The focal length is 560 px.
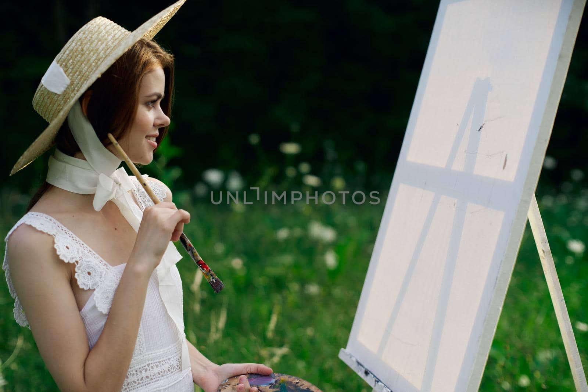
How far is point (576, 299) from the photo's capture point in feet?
9.07

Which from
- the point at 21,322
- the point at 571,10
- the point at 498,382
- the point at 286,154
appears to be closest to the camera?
the point at 571,10

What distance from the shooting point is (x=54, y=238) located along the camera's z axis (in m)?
1.06

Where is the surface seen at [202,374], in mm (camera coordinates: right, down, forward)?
(-227, 443, 1381)

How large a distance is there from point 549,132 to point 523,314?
6.06 feet

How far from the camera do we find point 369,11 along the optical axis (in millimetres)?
5602

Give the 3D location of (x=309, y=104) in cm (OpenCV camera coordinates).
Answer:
(16, -93, 570)

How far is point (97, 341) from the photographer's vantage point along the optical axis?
106cm

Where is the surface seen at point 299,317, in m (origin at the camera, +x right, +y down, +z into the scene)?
(0.03, 0.59, 2.68)

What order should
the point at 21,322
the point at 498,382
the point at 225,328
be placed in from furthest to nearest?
1. the point at 225,328
2. the point at 498,382
3. the point at 21,322

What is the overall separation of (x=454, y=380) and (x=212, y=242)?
7.97 ft

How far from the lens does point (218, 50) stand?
213 inches

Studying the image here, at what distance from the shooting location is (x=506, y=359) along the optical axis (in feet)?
7.31

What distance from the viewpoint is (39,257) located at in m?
1.04

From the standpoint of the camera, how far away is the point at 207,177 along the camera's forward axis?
4215 millimetres

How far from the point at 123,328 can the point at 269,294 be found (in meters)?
1.90

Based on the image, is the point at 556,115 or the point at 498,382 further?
the point at 556,115

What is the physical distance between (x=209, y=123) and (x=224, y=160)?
15.2 inches

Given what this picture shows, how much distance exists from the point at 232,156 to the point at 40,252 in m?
4.49

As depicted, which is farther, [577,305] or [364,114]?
[364,114]

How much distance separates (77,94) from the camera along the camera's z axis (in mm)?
1067

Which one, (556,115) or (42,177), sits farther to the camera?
(556,115)

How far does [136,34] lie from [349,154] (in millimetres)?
4363
